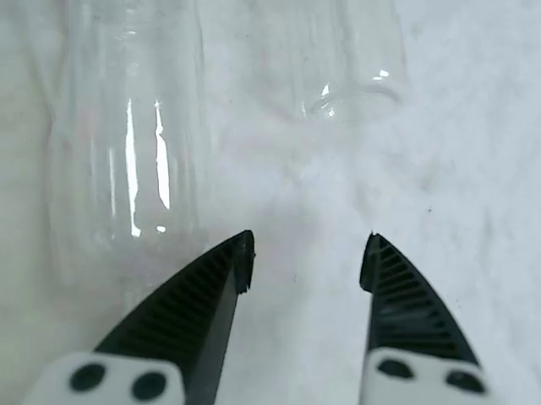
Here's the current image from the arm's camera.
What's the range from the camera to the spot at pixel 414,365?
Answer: 77 millimeters
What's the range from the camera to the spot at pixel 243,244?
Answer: 129 millimeters
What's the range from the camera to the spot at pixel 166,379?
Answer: 74 millimeters
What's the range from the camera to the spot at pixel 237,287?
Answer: 127 millimeters
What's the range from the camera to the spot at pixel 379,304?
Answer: 100 millimeters
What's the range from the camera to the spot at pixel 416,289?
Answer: 105 millimeters
